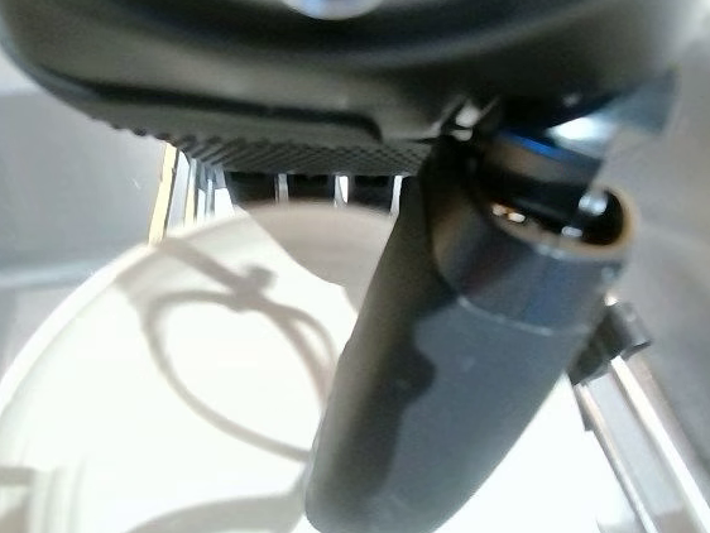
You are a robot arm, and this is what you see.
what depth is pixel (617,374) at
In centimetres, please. About 15.8 centimetres from the camera.
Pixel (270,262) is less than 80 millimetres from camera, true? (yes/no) No.
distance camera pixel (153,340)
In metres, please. Approximately 0.129 metres.
